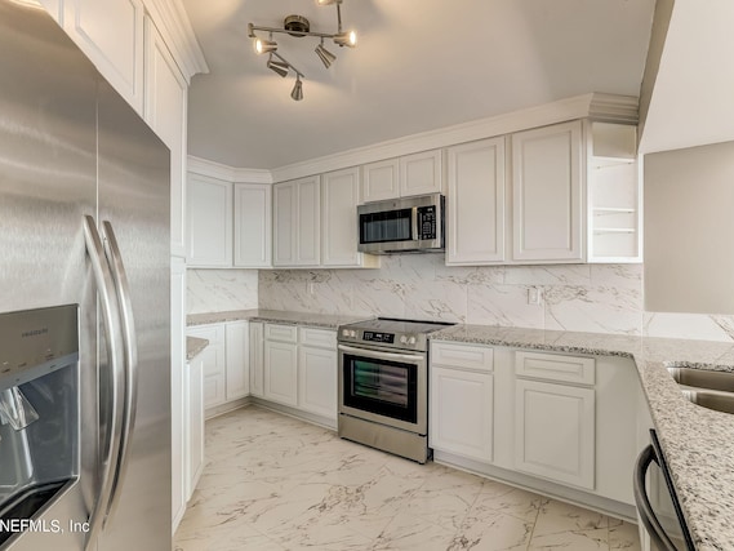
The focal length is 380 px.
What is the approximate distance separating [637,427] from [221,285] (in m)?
3.75

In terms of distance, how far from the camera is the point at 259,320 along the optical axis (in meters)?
3.73

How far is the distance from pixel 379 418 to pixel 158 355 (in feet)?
6.68

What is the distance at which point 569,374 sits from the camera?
2.23 metres

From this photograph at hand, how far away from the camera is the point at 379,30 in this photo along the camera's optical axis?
67.5 inches

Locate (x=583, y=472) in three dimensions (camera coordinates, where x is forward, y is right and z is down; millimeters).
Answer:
(2185, 1221, 1114)

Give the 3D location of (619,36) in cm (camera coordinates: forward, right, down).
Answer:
(176, 115, -109)

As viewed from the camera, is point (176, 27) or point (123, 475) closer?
point (123, 475)

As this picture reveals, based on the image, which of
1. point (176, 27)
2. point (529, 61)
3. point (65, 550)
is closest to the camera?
point (65, 550)

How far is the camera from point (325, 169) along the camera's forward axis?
142 inches

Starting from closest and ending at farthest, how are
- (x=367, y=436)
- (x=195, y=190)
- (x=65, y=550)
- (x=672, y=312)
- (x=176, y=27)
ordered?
(x=65, y=550) → (x=176, y=27) → (x=672, y=312) → (x=367, y=436) → (x=195, y=190)

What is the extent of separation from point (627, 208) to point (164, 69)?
8.74 ft

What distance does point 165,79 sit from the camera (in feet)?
5.34

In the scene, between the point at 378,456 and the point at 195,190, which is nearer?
the point at 378,456

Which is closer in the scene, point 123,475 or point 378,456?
point 123,475

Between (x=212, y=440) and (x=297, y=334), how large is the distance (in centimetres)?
109

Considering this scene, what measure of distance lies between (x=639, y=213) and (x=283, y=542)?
2739 mm

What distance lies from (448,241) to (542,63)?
129 centimetres

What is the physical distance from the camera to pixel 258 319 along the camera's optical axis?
3.74m

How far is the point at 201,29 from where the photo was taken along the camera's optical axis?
1.70m

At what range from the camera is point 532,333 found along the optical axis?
2.67 m

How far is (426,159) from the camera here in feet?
9.98

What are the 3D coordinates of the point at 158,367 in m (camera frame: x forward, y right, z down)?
(1.21, -0.67, 0.29)
